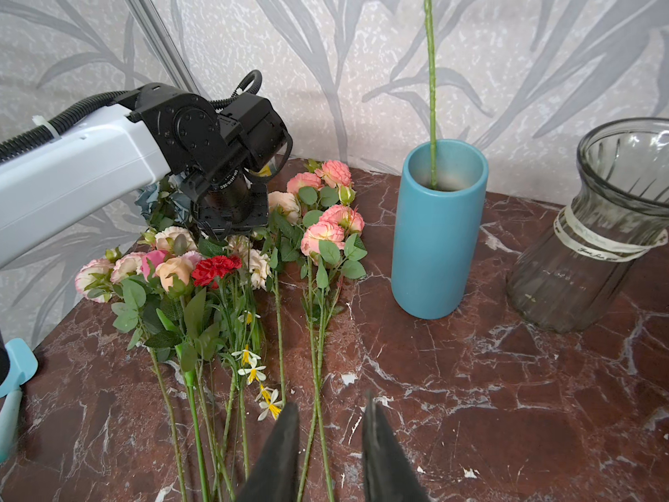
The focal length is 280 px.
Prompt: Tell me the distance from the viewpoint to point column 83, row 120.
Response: 9.2 in

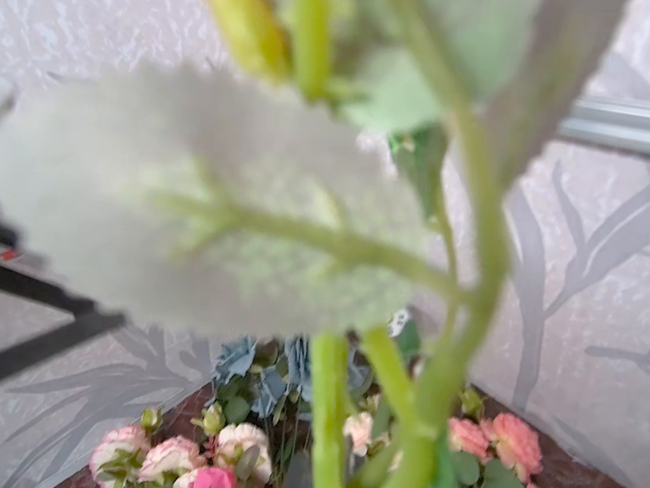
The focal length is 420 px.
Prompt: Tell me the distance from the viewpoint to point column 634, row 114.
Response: 13.7 in

